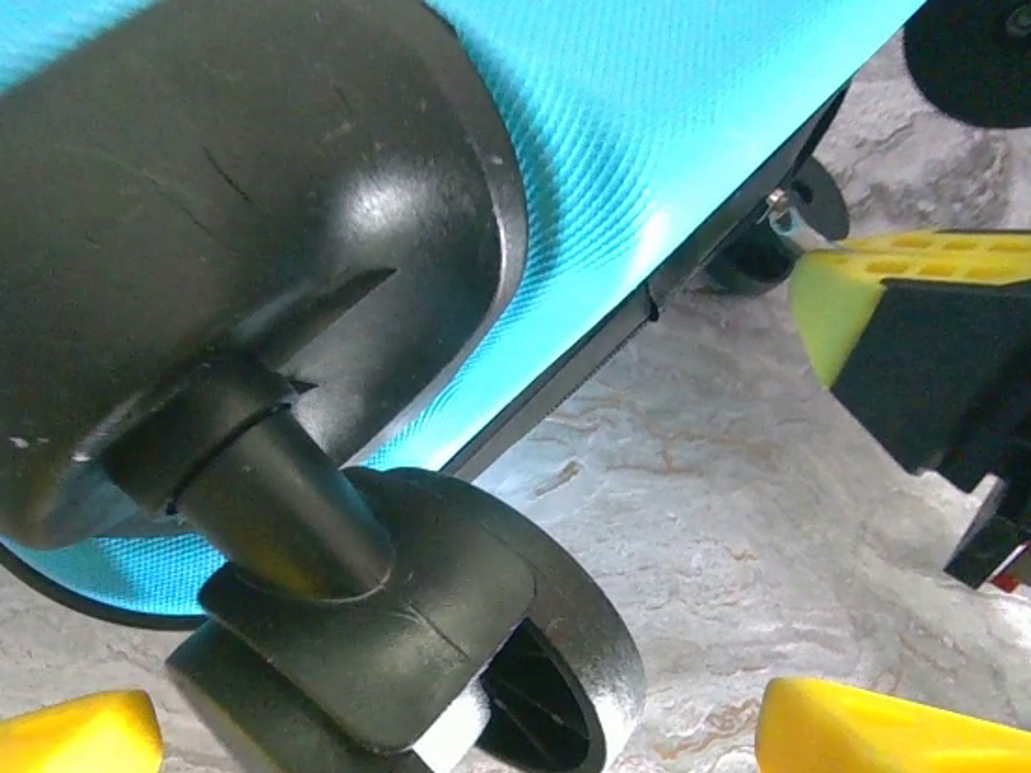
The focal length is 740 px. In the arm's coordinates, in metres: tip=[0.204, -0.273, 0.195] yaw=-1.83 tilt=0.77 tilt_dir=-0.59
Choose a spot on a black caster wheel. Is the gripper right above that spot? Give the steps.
Black caster wheel: at (966, 47)
Where the gripper would land: (298, 677)
Gap right in the image ≈ 0.148 m
Gap up in the image ≈ 0.164 m
Image right, in the arm's axes = (cos(yaw), sin(yaw)) = (cos(-1.83), sin(-1.83)) = (-0.256, -0.967)
Image up, in the arm's axes = (-sin(yaw), cos(yaw)) = (0.967, -0.256)
Move = gap right × image right + gap up × image up = 0.148 × (-0.256, -0.967) + 0.164 × (0.967, -0.256) = (0.121, -0.185) m
New position = tip + move = (0.204, -0.273) + (0.121, -0.185) = (0.325, -0.458) m
Distance to move = √(0.121² + (-0.185)²) = 0.221 m
Lined up (within 0.02 m)? 0.221 ≥ 0.02, so no
